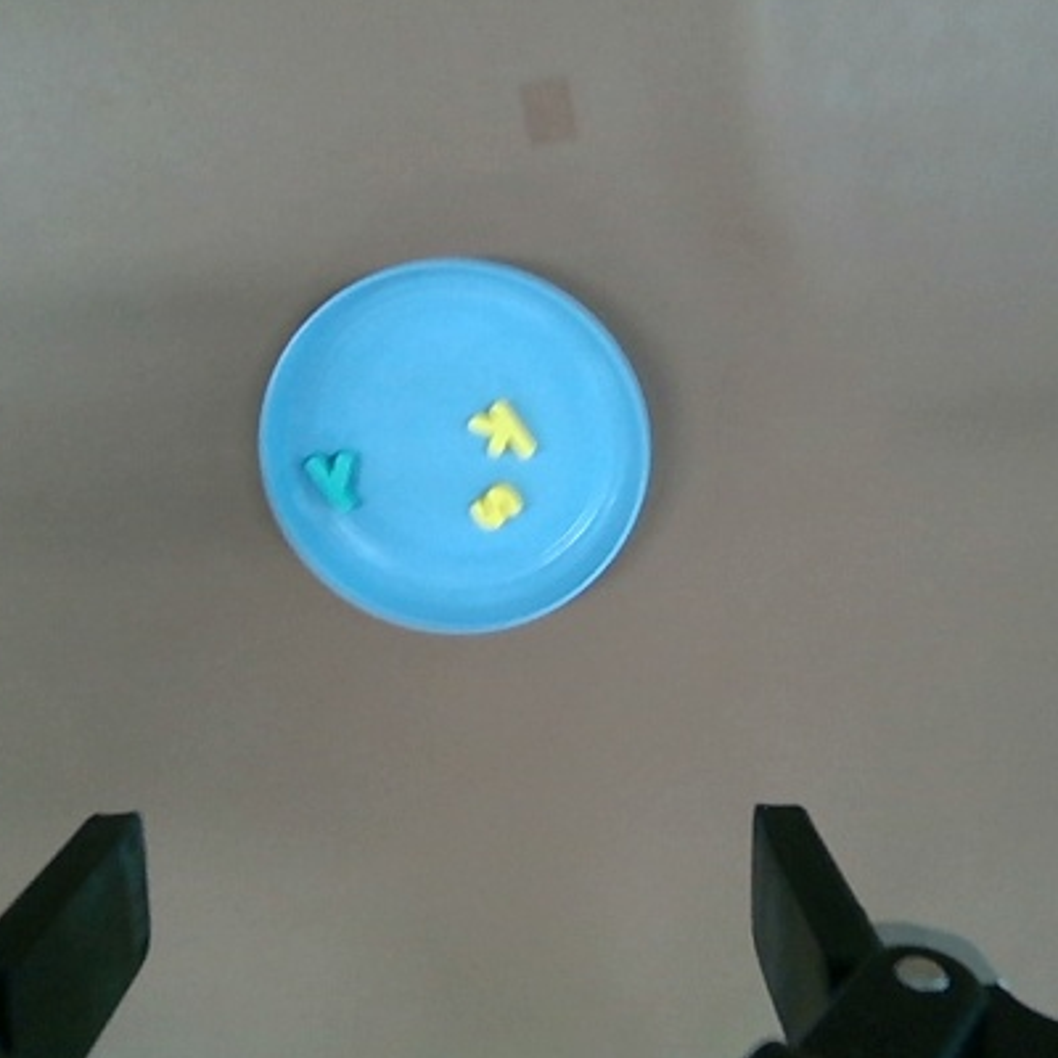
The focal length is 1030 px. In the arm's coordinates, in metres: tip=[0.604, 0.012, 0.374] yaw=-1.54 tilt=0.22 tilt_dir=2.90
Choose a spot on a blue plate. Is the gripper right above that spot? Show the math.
Blue plate: at (453, 429)
Going straight down, the gripper lands at: (541, 342)
Offset right in the picture ≈ -0.046 m
Offset up in the picture ≈ -0.047 m
Picture right, in the arm's axes = (cos(yaw), sin(yaw)) = (cos(-1.54), sin(-1.54)) = (0.031, -1.000)
Picture up, in the arm's axes = (-sin(yaw), cos(yaw)) = (1.000, 0.031)
Move = offset right × picture right + offset up × picture up = -0.046 × (0.031, -1.000) + (-0.047) × (1.000, 0.031) = (-0.048, 0.045) m
Goal = tip + move = (0.604, 0.012) + (-0.048, 0.045) = (0.556, 0.057) m
Distance to move = √((-0.048)² + 0.045²) = 0.066 m
Lined up (within 0.02 m)? 0.066 ≥ 0.02, so no
